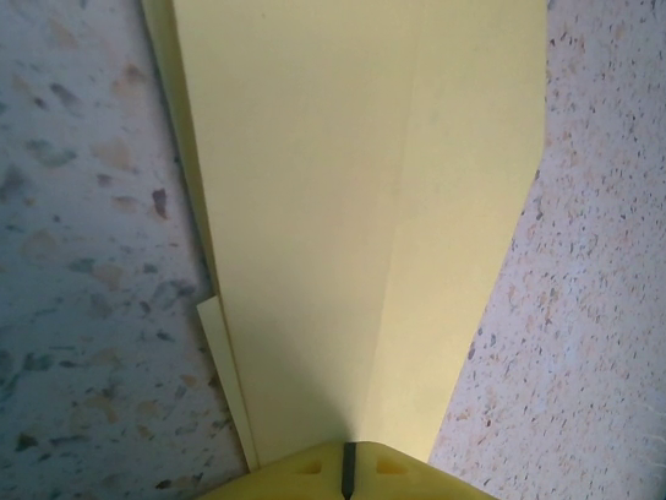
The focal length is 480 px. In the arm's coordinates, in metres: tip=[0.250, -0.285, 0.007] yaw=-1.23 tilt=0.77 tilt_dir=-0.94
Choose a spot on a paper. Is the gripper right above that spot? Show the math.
Paper: at (370, 131)
Spot straight below the gripper: (339, 462)
Gap right in the picture ≈ 0.006 m
Gap up in the picture ≈ 0.063 m
Picture right, in the arm's axes = (cos(yaw), sin(yaw)) = (cos(-1.23), sin(-1.23)) = (0.334, -0.942)
Picture up, in the arm's axes = (-sin(yaw), cos(yaw)) = (0.942, 0.334)
Move = gap right × picture right + gap up × picture up = 0.006 × (0.334, -0.942) + 0.063 × (0.942, 0.334) = (0.061, 0.015) m
Target = tip + move = (0.250, -0.285) + (0.061, 0.015) = (0.311, -0.270) m
Distance to move = √(0.061² + 0.015²) = 0.063 m
Lined up (within 0.02 m)? 0.063 ≥ 0.02, so no
